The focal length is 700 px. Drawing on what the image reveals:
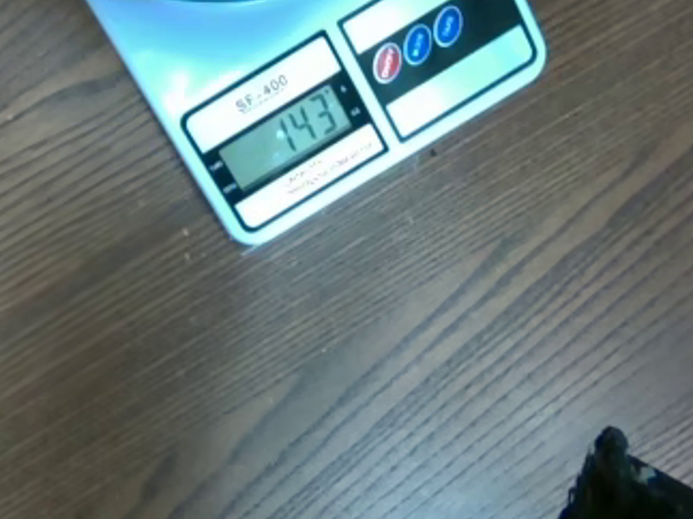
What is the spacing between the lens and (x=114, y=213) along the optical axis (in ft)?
0.948

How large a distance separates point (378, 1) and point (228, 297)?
138mm

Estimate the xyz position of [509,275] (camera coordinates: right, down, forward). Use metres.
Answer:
(0.072, 0.007, 0.328)

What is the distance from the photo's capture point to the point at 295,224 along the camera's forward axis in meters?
0.292

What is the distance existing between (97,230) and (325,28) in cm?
12.7

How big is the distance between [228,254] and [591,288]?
167 millimetres

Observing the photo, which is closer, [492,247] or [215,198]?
[215,198]

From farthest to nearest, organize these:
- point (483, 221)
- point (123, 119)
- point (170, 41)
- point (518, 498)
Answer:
point (518, 498) > point (483, 221) > point (123, 119) > point (170, 41)

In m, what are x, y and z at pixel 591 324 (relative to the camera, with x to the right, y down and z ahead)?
(0.111, 0.030, 0.339)

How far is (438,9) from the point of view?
0.931ft

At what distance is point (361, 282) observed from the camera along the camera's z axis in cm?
31.5

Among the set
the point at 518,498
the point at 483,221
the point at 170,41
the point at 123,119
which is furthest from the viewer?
the point at 518,498

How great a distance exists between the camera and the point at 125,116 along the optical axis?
0.284m

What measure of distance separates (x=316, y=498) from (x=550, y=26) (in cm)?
23.6

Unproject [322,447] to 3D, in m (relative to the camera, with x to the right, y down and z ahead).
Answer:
(-0.012, 0.085, 0.322)

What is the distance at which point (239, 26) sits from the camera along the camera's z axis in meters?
0.266

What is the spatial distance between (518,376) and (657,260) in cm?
8.3

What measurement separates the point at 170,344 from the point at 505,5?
0.200 meters

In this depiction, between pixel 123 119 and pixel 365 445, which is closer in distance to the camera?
pixel 123 119

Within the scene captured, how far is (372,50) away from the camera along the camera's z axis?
281 millimetres

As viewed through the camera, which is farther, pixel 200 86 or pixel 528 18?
pixel 528 18

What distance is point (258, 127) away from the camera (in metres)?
0.279

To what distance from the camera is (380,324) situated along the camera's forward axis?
1.047 ft
